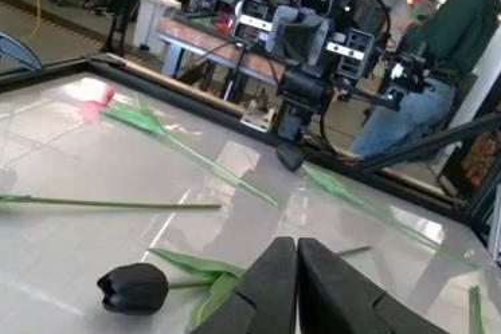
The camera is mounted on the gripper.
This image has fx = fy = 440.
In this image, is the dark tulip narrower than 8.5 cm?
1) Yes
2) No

1

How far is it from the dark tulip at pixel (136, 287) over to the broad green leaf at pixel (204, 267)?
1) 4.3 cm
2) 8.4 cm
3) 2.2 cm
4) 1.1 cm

2

